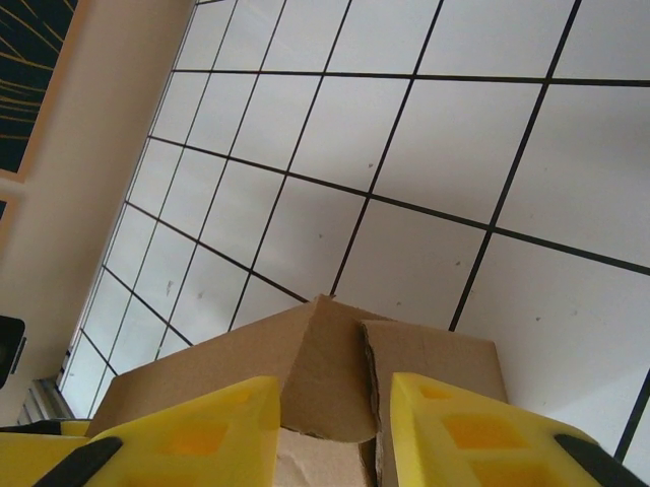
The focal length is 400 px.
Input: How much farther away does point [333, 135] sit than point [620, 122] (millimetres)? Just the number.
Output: 132
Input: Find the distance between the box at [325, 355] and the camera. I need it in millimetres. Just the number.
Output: 139
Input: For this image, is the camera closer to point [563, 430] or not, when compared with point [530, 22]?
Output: yep
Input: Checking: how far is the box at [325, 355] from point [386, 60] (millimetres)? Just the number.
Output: 282
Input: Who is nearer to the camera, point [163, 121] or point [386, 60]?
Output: point [386, 60]
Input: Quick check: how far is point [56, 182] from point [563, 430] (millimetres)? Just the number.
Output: 701
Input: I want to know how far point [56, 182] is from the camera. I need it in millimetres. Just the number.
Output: 595
